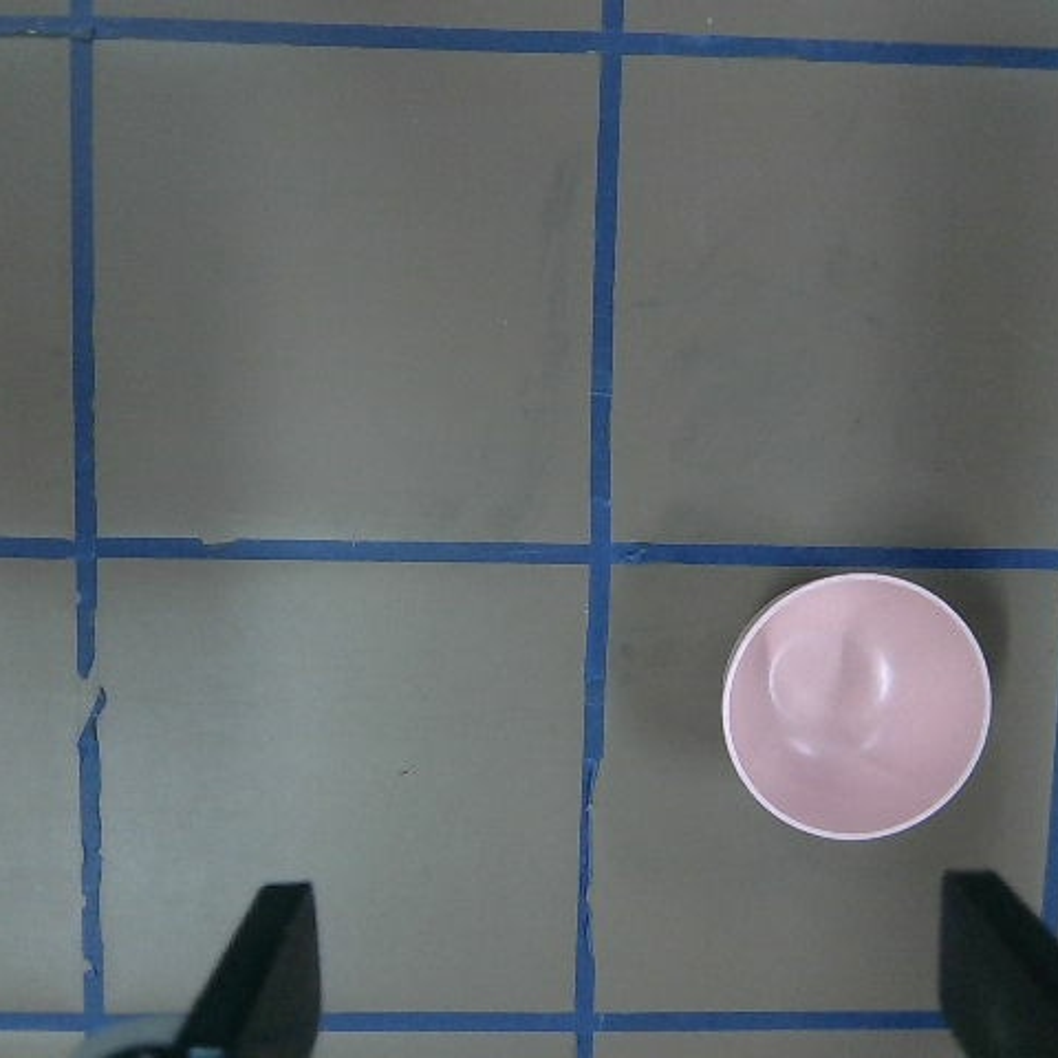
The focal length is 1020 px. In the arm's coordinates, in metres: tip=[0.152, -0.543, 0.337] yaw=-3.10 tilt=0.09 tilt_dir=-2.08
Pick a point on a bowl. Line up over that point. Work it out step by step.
Bowl: at (858, 704)
Where the gripper would land: (546, 632)
Gap right in the image ≈ 0.152 m
Gap up in the image ≈ -0.038 m
Image right, in the arm's axes = (cos(yaw), sin(yaw)) = (cos(-3.10), sin(-3.10)) = (-0.999, -0.042)
Image up, in the arm's axes = (-sin(yaw), cos(yaw)) = (0.042, -0.999)
Move = gap right × image right + gap up × image up = 0.152 × (-0.999, -0.042) + (-0.038) × (0.042, -0.999) = (-0.153, 0.032) m
New position = tip + move = (0.152, -0.543) + (-0.153, 0.032) = (-0.001, -0.511) m
Length of the move = √((-0.153)² + 0.032²) = 0.156 m
Lined up to begin with (within 0.02 m)? 0.156 ≥ 0.02, so no
